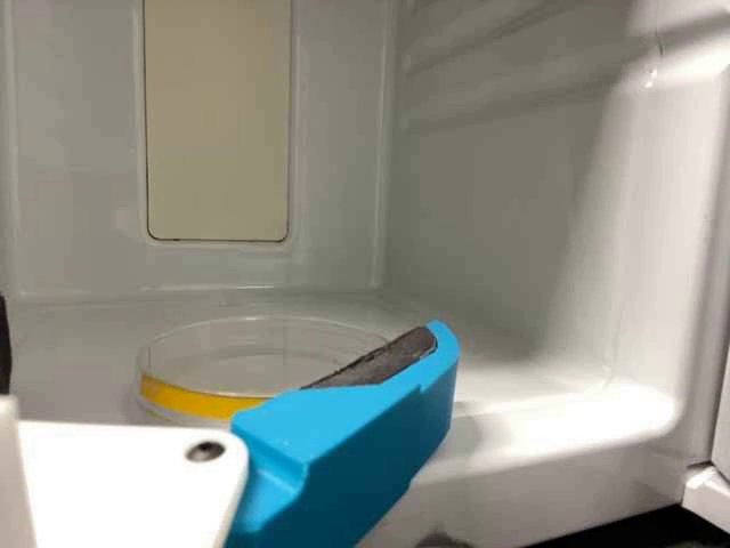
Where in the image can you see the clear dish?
[200,400]

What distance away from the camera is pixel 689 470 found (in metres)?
0.146

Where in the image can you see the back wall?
(69, 171)

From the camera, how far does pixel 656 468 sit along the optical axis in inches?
5.53

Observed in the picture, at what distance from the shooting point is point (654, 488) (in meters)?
0.141
